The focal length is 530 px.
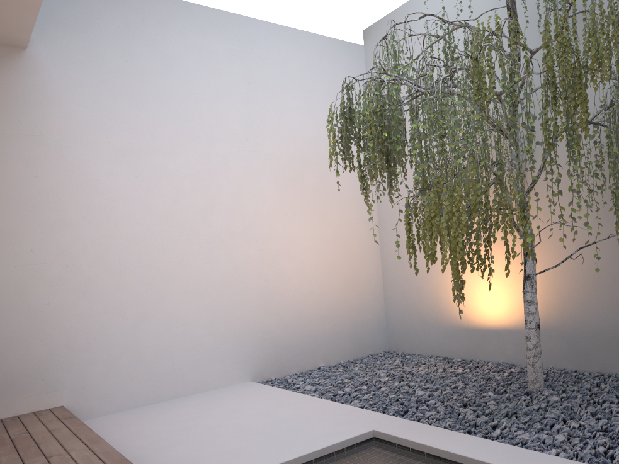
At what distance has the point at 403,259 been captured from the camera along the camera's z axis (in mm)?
5253

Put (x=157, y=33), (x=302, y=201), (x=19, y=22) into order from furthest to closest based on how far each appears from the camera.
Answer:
(x=302, y=201) → (x=157, y=33) → (x=19, y=22)

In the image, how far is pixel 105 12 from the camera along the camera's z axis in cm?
461

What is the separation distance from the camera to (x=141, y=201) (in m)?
4.57

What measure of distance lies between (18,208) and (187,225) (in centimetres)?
106

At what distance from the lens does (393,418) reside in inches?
118

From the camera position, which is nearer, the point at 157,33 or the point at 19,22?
the point at 19,22

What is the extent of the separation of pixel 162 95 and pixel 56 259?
1463 millimetres

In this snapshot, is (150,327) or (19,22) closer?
(19,22)

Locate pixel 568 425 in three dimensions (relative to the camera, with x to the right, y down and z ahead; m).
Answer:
(1.32, 1.00, 2.46)

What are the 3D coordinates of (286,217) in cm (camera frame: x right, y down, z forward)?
(-20, -13, 513)

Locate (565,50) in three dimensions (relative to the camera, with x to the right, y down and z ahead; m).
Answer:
(1.13, -0.84, 2.27)

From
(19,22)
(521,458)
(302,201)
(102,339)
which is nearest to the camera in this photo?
(521,458)

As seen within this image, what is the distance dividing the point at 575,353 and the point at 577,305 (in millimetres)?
360

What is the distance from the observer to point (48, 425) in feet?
11.9

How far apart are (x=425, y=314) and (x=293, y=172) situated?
184cm

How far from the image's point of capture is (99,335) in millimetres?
4338

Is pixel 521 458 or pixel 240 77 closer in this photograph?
pixel 521 458

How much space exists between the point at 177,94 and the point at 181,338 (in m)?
1.96

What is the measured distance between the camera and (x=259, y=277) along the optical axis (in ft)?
16.2

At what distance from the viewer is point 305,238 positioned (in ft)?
17.0

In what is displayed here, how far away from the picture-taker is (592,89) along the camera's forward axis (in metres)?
3.37

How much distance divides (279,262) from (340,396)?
1.58 m
